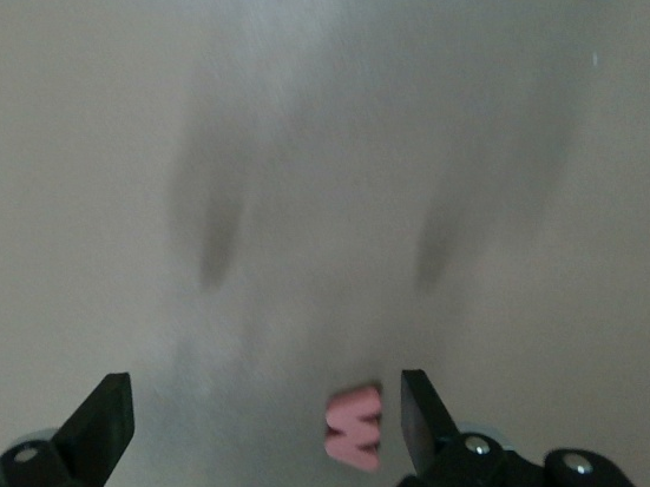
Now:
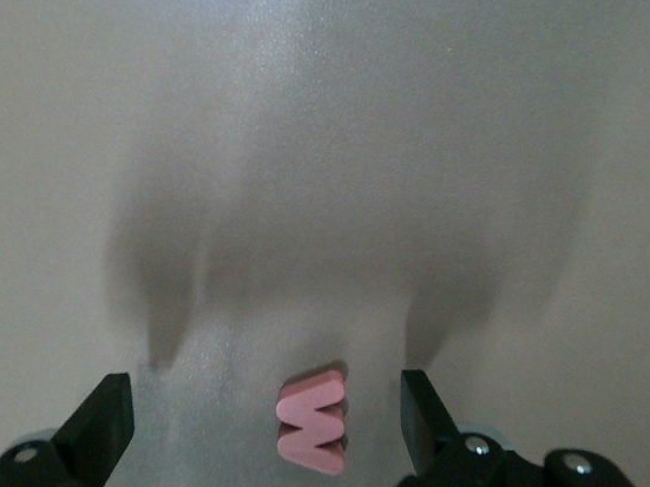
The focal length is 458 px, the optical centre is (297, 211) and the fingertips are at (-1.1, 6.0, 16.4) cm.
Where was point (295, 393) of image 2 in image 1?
[340, 404]
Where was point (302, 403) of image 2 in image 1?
[346, 413]
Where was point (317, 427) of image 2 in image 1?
[358, 433]
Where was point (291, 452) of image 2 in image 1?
[337, 452]
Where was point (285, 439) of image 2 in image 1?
[331, 441]
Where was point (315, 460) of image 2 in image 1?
[355, 459]
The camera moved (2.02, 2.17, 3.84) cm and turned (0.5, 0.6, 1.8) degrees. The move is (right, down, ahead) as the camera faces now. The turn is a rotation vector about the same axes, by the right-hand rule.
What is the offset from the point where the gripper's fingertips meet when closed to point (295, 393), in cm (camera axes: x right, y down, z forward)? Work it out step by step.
Same point in image 1: (340, 404)
Lens distortion: small
Without the rotation = (340, 404) rotated by (-0.5, -0.6, -1.8) degrees = (341, 407)
Parallax in x = 341 - 295 = 46 px
Pixels from centre = 341 - 297 = 44 px
Depth = (focal length × move right - pixels from centre × move ahead) / parallax = (458 × 2.02 - 44 × 3.84) / 46 = (925.16 - 168.96) / 46 = 756.2 / 46 = 16.4 cm
Right of the camera = (x - centre x) × depth / focal length = (295 - 297) × 16.4 / 458 = -0.1 cm
Down from the camera = (y - centre y) × depth / focal length = (393 - 211) × 16.4 / 458 = 6.5 cm
Offset = (right, down, depth) - fingertips = (-0.1, 6.5, 16.4) - (-1.1, 6.0, 16.4) = (1.0, 0.5, 0.0) cm
Would closing now pinch that exact spot? yes
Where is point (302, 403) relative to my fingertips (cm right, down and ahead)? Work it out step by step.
Same point in image 1: (346, 413)
Lens distortion: small
Without the rotation = (346, 413) rotated by (-0.5, -0.6, -1.8) degrees = (348, 416)
Parallax in x = 348 - 302 = 46 px
Pixels from centre = 348 - 297 = 51 px
Depth = (focal length × move right - pixels from centre × move ahead) / parallax = (458 × 2.02 - 51 × 3.84) / 46 = (925.16 - 195.84) / 46 = 729.32 / 46 = 15.9 cm
Right of the camera = (x - centre x) × depth / focal length = (302 - 297) × 15.9 / 458 = 0.2 cm
Down from the camera = (y - centre y) × depth / focal length = (403 - 211) × 15.9 / 458 = 6.7 cm
Offset = (right, down, depth) - fingertips = (0.2, 6.7, 15.9) - (-1.1, 6.0, 16.4) = (1.3, 0.7, -0.5) cm
Would closing now pinch that exact spot? yes
